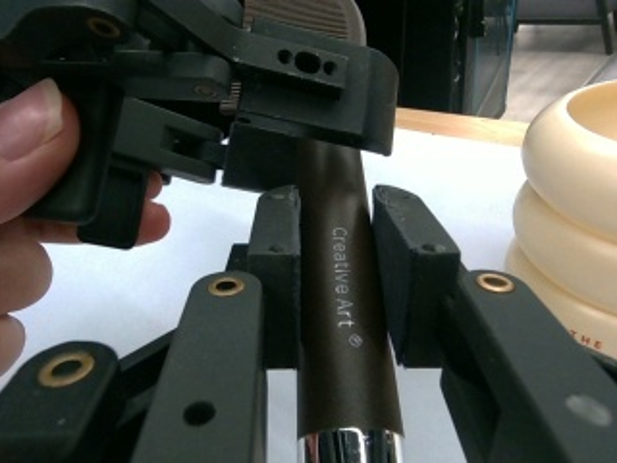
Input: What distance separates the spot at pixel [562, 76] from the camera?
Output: The range from the camera to the spot at pixel [562, 76] is 2061mm.
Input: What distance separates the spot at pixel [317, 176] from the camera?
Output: The range from the camera to the spot at pixel [317, 176] is 102mm.
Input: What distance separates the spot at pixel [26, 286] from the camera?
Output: The range from the camera to the spot at pixel [26, 286] is 110mm.
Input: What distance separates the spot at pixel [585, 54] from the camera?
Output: The range from the camera to the spot at pixel [585, 54] is 2277mm.
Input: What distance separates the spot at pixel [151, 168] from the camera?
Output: The range from the camera to the spot at pixel [151, 168] is 136mm.
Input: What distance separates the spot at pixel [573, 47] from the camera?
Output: The range from the camera to the spot at pixel [573, 47] is 2412mm.
